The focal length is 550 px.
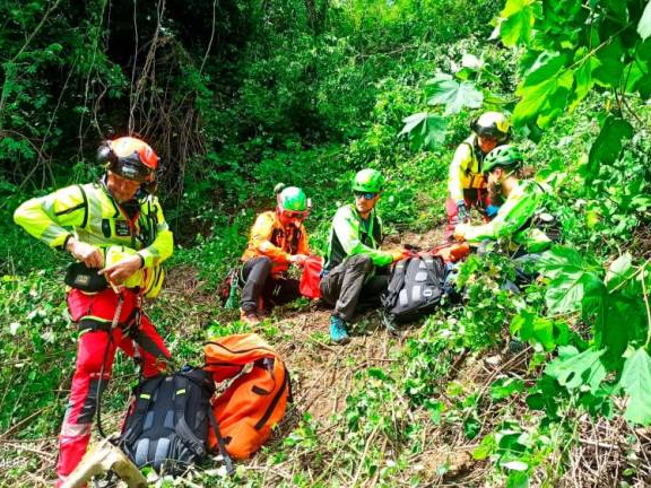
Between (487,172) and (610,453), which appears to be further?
(487,172)

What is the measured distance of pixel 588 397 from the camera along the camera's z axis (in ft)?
5.04

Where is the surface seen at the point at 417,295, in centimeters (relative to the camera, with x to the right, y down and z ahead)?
(76, 43, 461)

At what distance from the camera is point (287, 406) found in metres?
4.15

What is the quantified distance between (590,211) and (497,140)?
270 cm

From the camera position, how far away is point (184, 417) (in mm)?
3675

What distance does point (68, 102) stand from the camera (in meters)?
8.49

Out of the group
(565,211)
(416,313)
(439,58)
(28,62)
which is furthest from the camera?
(439,58)

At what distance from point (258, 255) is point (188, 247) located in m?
2.60

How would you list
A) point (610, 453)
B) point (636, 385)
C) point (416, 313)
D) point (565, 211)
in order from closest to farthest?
point (636, 385)
point (610, 453)
point (565, 211)
point (416, 313)

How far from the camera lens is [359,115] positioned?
32.9 feet

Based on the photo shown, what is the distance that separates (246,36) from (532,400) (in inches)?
382

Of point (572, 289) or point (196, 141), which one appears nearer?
point (572, 289)

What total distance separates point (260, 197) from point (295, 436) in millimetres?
5539

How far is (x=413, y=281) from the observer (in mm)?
4686

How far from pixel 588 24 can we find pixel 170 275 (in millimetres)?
6537

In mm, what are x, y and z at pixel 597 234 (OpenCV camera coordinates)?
(1477, -52, 3039)

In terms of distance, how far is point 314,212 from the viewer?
7.95m

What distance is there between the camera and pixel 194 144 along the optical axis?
8.49 metres

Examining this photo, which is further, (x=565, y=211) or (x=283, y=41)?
(x=283, y=41)

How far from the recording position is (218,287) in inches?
252

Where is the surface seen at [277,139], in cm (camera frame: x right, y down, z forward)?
(-87, -189, 996)

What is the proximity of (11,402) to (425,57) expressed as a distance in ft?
29.9
